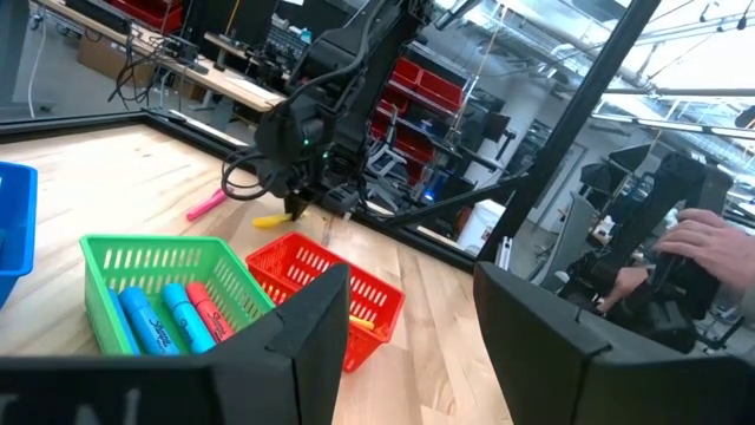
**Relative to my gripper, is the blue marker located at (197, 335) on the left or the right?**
left

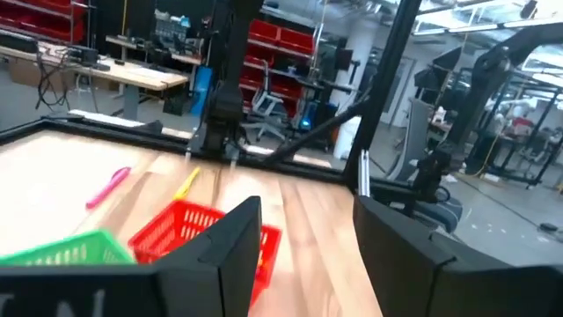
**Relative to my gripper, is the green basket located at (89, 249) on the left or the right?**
left

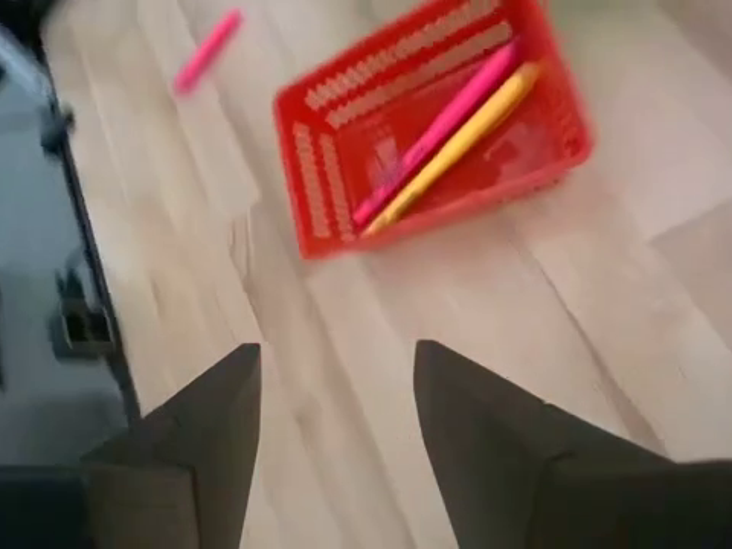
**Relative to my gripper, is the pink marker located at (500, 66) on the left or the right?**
right

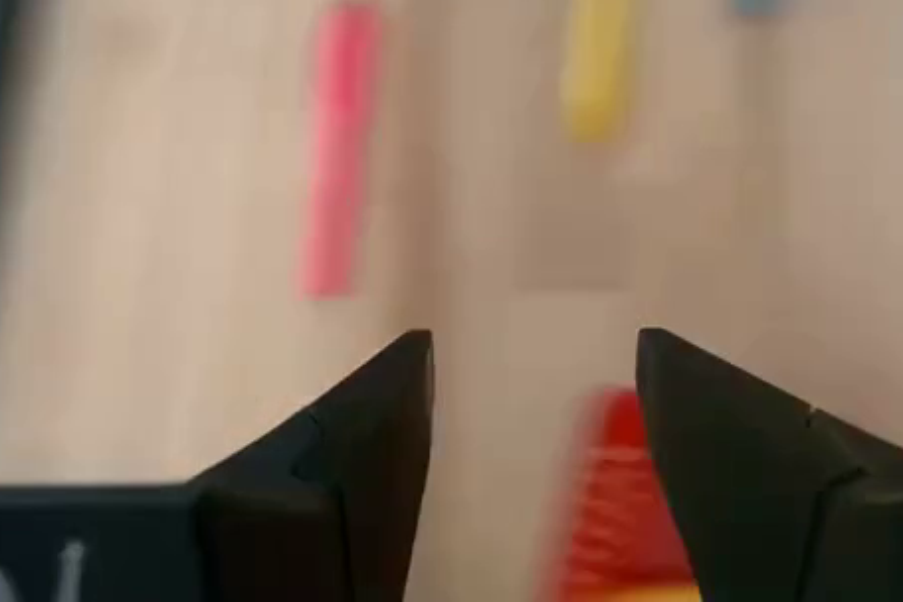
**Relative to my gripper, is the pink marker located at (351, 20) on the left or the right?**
left

